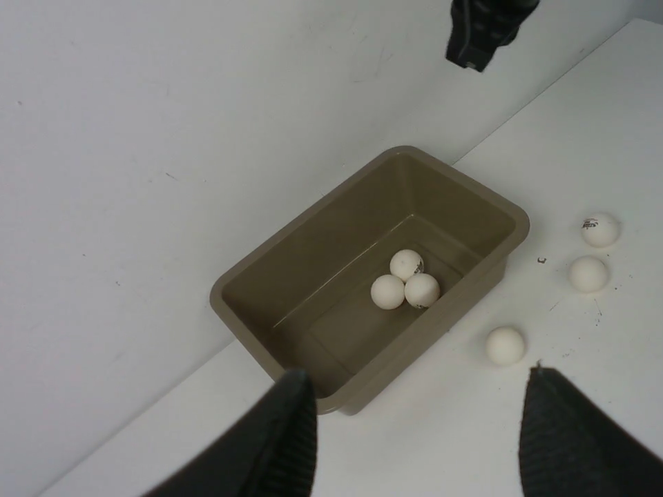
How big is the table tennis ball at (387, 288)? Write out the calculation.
True span ≈ 3.9 cm
Opposite edges: (387, 275), (387, 309)
Span in the image = 309 - 275 = 34 px
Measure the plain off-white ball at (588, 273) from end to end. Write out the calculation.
True span ≈ 3.9 cm
Opposite edges: (574, 288), (601, 261)
Span in the image = √((601 - 574)² + (288 - 261)²) = 38 px
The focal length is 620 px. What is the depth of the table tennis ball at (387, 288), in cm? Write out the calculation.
Distance = focal length × true span / span in the image = 620 × 3.9 / 34 = 71.1 cm
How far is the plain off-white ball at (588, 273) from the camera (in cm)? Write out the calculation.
Distance = focal length × true span / span in the image = 620 × 3.9 / 38 = 63.6 cm
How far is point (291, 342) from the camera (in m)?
0.721
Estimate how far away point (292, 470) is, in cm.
9.7
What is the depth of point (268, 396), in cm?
10.2
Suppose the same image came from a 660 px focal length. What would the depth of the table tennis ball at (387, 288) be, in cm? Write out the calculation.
Distance = focal length × true span / span in the image = 660 × 3.9 / 34 = 75.7 cm
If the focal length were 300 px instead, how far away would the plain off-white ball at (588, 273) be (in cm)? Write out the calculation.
Distance = focal length × true span / span in the image = 300 × 3.9 / 38 = 30.8 cm
